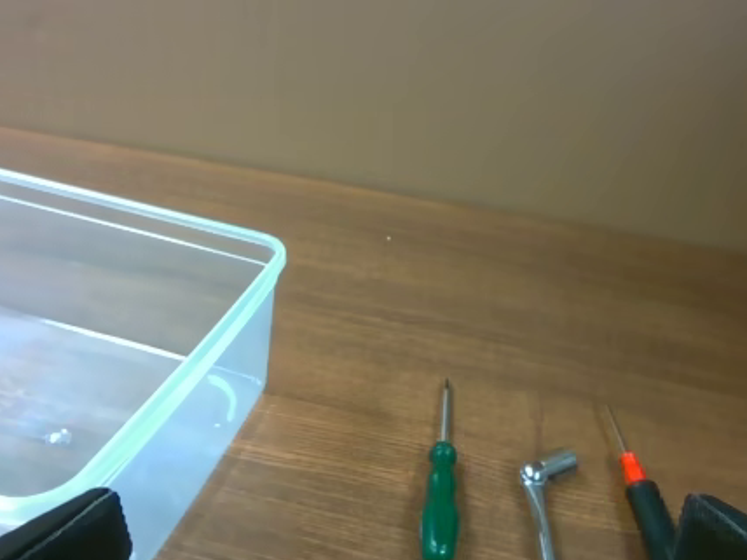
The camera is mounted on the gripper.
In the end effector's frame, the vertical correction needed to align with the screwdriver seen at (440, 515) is 5.3 in down.
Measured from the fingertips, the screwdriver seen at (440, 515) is 7.7 in away.
